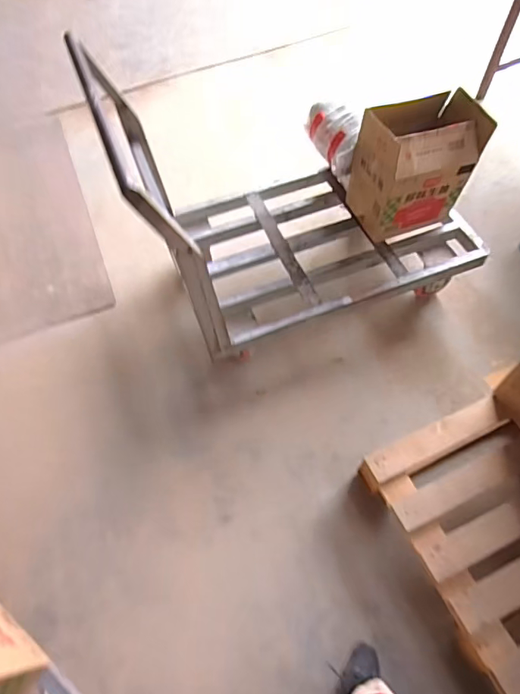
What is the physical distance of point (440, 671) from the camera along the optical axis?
112.2 cm

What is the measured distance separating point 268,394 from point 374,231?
0.654 meters

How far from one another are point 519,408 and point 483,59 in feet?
6.357

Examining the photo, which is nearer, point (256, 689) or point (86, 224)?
point (256, 689)

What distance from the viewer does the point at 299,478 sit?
4.441 feet

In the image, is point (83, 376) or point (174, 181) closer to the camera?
point (83, 376)

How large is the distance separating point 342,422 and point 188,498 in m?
0.526

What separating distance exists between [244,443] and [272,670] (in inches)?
22.73

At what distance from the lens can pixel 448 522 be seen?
115.7 centimetres

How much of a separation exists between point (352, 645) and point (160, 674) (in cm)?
48.5

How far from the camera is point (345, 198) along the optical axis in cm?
168.6

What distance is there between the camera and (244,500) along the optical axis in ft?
4.376

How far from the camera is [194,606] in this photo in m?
1.212

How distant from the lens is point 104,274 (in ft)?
5.982

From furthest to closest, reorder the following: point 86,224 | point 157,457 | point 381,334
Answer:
point 86,224 > point 381,334 > point 157,457

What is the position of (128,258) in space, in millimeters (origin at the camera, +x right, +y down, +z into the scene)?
(-532, -359, 1863)

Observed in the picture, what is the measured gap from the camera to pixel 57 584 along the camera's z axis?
4.000 ft

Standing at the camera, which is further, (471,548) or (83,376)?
(83,376)

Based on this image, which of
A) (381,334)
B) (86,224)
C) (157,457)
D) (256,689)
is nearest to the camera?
(256,689)

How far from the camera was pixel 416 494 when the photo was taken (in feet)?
3.946

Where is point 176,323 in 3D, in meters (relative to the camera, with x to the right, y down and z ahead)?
(-0.304, -0.086, 1.686)

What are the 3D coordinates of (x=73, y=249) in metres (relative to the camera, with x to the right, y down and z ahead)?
(-0.786, -0.411, 1.936)

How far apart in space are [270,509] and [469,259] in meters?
1.004
